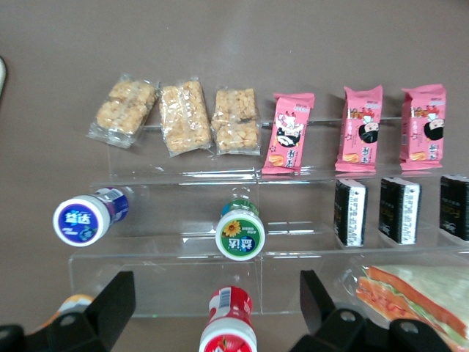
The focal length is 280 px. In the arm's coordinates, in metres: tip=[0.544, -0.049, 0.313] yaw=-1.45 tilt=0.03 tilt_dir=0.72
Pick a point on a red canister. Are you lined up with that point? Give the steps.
Red canister: pixel (228, 334)
Going straight down, the gripper lands at: (236, 188)
Offset right in the picture ≈ -0.003 m
Offset up in the picture ≈ -0.101 m
Picture right, in the arm's axes = (cos(yaw), sin(yaw)) = (cos(-1.45), sin(-1.45)) = (0.121, -0.993)
Picture up, in the arm's axes = (-sin(yaw), cos(yaw)) = (0.993, 0.121)
Move = offset right × picture right + offset up × picture up = -0.003 × (0.121, -0.993) + (-0.101) × (0.993, 0.121) = (-0.101, -0.009) m
New position = tip + move = (0.544, -0.049) + (-0.101, -0.009) = (0.443, -0.058) m
Distance to move = √((-0.101)² + (-0.009)²) = 0.101 m
Lined up (within 0.02 m)? 0.101 ≥ 0.02, so no
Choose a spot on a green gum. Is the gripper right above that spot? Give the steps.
Green gum: pixel (240, 233)
Going straight down, the gripper lands at: (236, 188)
Offset right in the picture ≈ 0.009 m
Offset up in the picture ≈ -0.026 m
Picture right, in the arm's axes = (cos(yaw), sin(yaw)) = (cos(-1.45), sin(-1.45)) = (0.121, -0.993)
Picture up, in the arm's axes = (-sin(yaw), cos(yaw)) = (0.993, 0.121)
Move = offset right × picture right + offset up × picture up = 0.009 × (0.121, -0.993) + (-0.026) × (0.993, 0.121) = (-0.025, -0.012) m
New position = tip + move = (0.544, -0.049) + (-0.025, -0.012) = (0.519, -0.061) m
Distance to move = √((-0.025)² + (-0.012)²) = 0.028 m
Lined up (within 0.02 m)? 0.028 ≥ 0.02, so no
